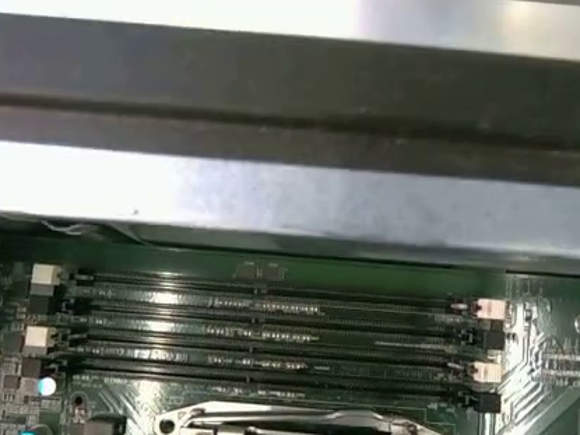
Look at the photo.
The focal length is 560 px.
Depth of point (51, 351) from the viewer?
0.187 m
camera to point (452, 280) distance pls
0.193 m
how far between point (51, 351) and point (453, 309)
0.137 m
